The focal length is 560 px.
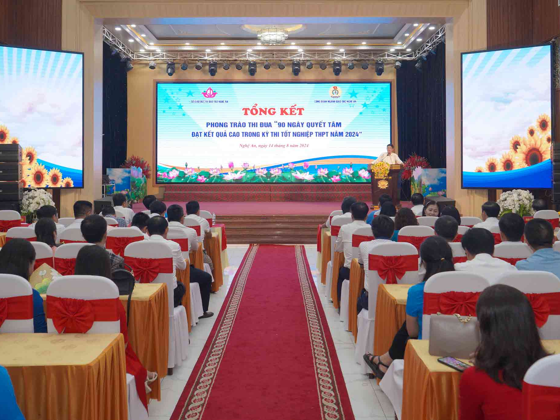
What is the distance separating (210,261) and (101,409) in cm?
376

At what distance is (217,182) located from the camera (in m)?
16.1

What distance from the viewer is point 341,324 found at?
498cm

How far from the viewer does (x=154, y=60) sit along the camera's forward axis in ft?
51.9

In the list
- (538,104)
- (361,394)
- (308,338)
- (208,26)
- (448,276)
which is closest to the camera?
(448,276)

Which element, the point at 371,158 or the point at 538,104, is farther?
the point at 371,158

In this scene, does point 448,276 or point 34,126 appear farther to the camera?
point 34,126

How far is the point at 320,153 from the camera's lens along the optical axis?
16.0m

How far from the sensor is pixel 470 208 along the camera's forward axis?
10.2 metres

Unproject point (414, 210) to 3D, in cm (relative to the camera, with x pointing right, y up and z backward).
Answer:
(170, -1, -713)

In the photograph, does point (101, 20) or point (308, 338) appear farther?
point (101, 20)

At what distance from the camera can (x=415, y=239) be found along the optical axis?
4346 mm

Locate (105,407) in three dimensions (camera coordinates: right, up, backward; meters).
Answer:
(-0.69, -0.78, -2.23)

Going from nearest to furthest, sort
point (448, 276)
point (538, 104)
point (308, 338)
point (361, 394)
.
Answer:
1. point (448, 276)
2. point (361, 394)
3. point (308, 338)
4. point (538, 104)

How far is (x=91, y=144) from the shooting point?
1037 centimetres

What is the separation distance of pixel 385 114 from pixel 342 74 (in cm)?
166

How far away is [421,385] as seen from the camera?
2.13 metres

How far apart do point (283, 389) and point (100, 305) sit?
1.39 metres

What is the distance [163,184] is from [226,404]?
1350 cm

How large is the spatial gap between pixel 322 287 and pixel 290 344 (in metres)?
2.34

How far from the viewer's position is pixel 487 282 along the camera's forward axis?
2.47 m

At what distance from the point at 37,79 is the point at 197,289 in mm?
6412

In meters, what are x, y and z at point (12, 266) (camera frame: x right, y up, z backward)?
(-1.30, -0.27, -2.72)
